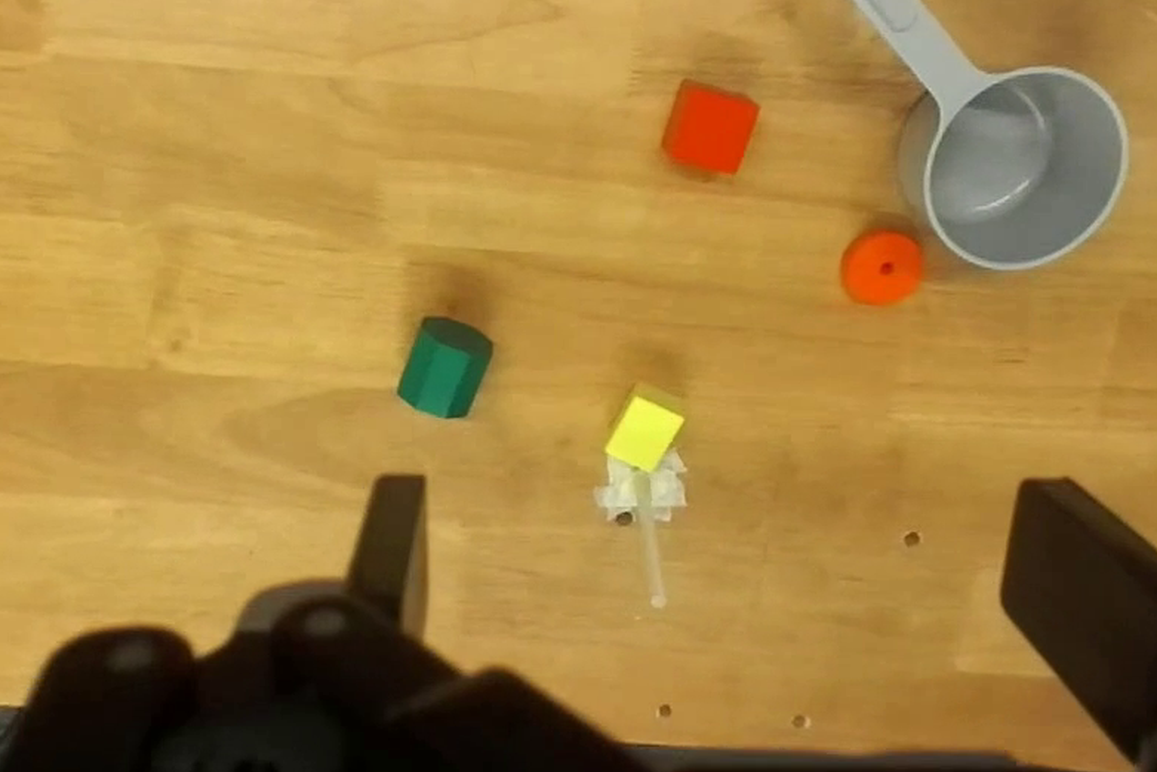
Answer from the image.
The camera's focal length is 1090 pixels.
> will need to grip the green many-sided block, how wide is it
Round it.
about 4 centimeters
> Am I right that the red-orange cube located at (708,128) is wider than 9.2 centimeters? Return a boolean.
false
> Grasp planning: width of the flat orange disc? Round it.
about 4 centimeters
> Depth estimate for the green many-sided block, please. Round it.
about 52 centimeters
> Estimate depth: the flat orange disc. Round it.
about 53 centimeters
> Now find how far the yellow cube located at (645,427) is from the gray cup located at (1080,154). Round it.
about 23 centimeters
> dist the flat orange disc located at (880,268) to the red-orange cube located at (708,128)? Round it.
about 12 centimeters
